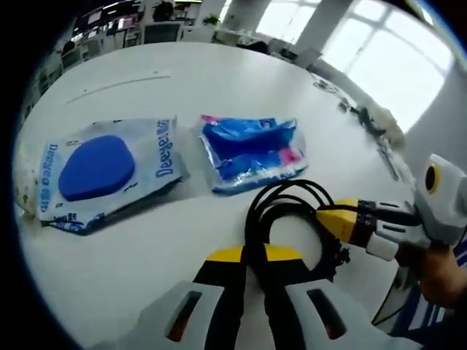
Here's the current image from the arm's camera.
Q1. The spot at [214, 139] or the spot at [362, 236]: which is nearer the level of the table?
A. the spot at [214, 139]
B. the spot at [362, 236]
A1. A. the spot at [214, 139]

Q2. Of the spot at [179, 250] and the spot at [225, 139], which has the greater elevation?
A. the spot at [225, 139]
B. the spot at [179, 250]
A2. A. the spot at [225, 139]

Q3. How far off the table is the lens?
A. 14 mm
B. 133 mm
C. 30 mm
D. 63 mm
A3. B. 133 mm

